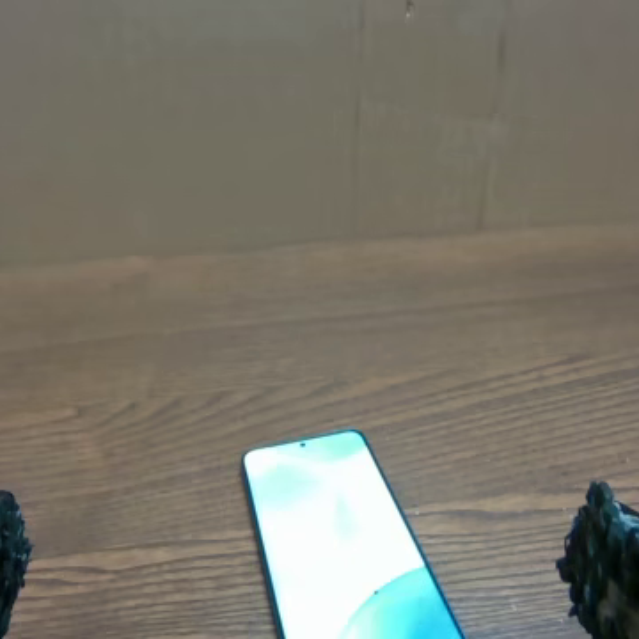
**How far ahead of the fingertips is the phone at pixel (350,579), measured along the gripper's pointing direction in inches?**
4.6 inches.

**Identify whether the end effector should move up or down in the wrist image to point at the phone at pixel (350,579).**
Down.

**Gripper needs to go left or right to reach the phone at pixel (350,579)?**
Right.

